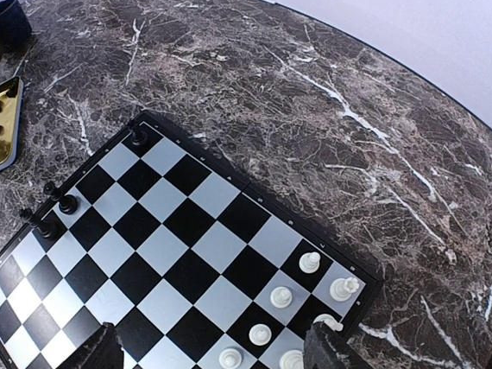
How far is the gold tray seen at [0, 152] displaced sideways from the gripper fingers?
A) right 28 cm
B) left 28 cm
B

Forward distance along the approach axis, fingertips to the board seen at [173, 251]?
A) 12 cm
B) 6 cm
C) 3 cm
D) 25 cm
A

For the board seen at [173, 251], what's the left/right correction for the gripper?
A) left 3 cm
B) right 3 cm
A

How much does the wrist need to advance for the fingertips to be even with the gold tray seen at [0, 152]?
A) 12 cm
B) 114 cm
C) 25 cm
D) 53 cm
C

